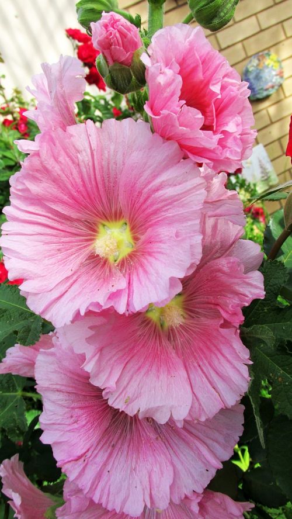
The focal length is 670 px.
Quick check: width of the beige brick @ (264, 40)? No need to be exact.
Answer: 0.2 m
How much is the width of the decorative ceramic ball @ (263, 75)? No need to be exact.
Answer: 0.3 m
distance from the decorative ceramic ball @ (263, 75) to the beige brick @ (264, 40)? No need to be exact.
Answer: 0.2 m
